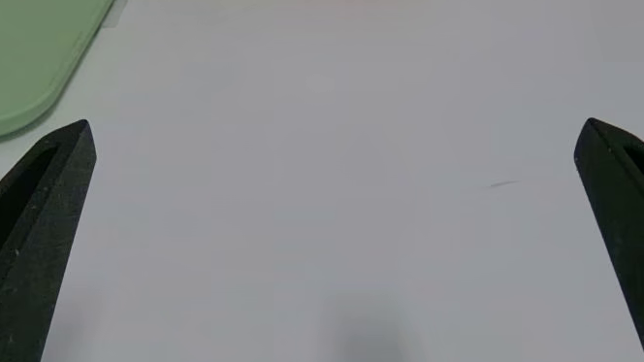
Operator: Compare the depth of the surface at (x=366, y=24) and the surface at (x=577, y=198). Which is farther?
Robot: the surface at (x=366, y=24)
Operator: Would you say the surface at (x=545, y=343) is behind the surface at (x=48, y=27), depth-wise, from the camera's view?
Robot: no
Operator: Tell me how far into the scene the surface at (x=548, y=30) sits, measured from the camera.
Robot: approx. 0.389 m
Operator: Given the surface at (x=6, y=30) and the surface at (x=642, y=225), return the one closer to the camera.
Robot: the surface at (x=642, y=225)
